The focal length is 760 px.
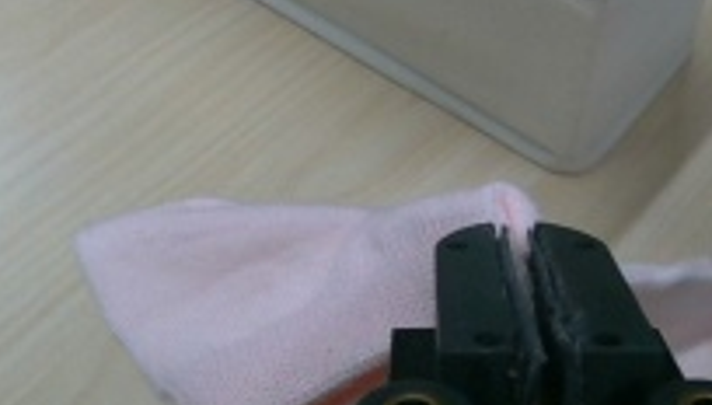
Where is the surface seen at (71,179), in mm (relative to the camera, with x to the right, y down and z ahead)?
(-117, -9, 335)

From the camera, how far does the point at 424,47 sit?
31.8 centimetres

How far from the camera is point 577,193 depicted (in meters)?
0.305

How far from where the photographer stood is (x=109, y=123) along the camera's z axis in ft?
1.150

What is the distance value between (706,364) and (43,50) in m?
0.325

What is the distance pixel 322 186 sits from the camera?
0.319 metres

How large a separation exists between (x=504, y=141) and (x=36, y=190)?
19.6cm

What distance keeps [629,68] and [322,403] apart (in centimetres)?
20.6

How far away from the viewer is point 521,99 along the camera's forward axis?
0.296 metres

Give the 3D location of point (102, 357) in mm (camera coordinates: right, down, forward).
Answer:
(-91, 57, 286)

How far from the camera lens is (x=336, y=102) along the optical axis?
34.4 cm

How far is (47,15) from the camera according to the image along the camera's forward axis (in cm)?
39.5

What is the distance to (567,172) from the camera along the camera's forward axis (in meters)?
0.308

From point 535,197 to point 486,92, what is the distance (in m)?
0.047

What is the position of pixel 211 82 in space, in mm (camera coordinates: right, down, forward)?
(-64, -55, 359)

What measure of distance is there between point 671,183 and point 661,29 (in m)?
0.063

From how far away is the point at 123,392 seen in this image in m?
0.278

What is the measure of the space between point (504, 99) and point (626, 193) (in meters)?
0.064
